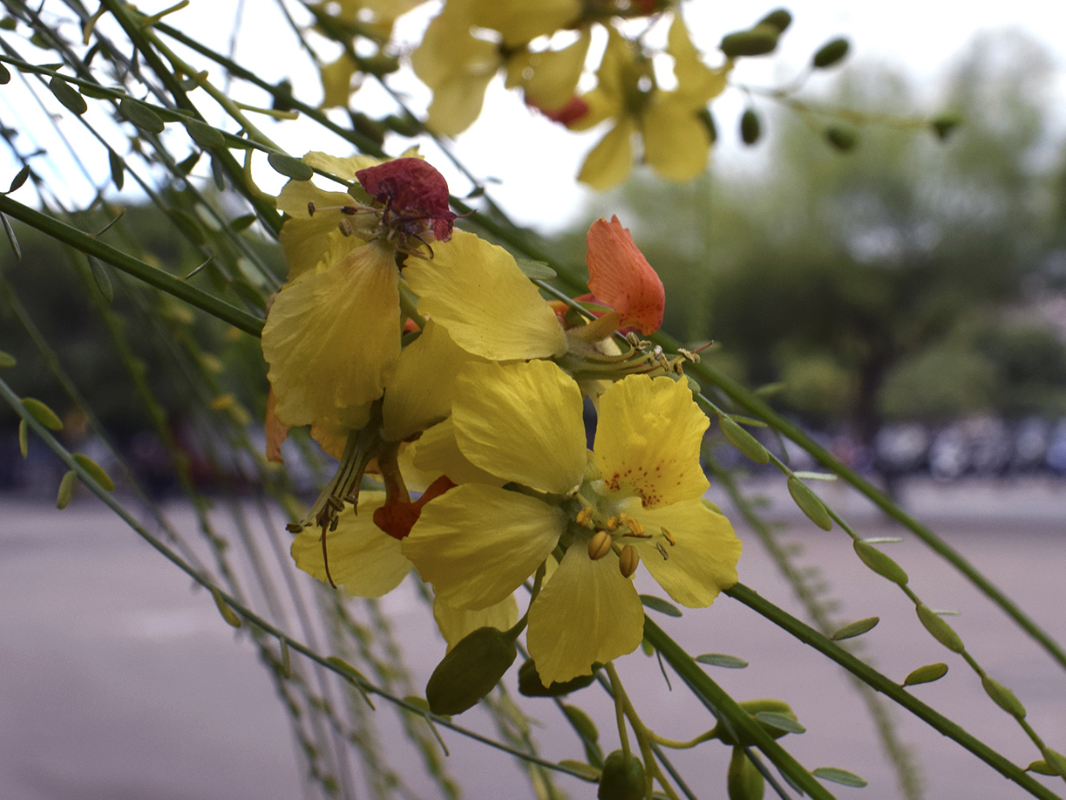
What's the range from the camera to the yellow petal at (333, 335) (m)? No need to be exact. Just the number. 0.13
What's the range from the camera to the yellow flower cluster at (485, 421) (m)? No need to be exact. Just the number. 0.13
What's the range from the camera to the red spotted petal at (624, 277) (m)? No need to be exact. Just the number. 0.15
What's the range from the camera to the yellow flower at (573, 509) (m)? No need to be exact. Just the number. 0.14
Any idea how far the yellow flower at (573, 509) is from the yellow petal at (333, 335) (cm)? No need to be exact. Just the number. 3
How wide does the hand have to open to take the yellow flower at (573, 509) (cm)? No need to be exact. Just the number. 3
